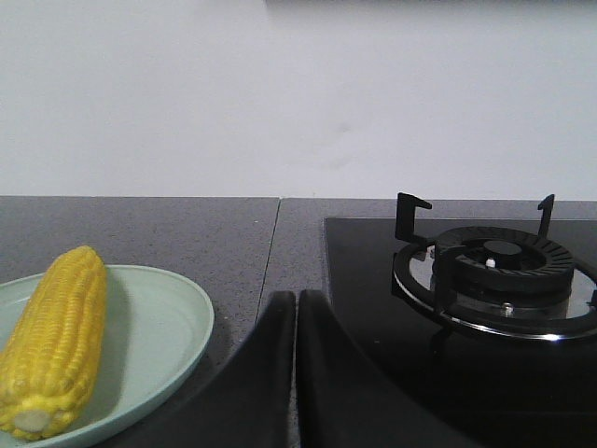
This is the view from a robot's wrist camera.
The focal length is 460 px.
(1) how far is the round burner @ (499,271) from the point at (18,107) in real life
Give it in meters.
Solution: Roughly 0.627 meters in a straight line.
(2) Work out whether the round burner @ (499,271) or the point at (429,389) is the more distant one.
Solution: I think the round burner @ (499,271).
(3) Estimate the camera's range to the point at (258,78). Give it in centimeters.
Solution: Somewhere near 61.3 centimeters.
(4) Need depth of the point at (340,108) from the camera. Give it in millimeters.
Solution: The depth is 625 millimeters.
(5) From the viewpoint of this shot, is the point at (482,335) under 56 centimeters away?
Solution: yes
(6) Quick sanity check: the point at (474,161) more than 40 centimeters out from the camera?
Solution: yes
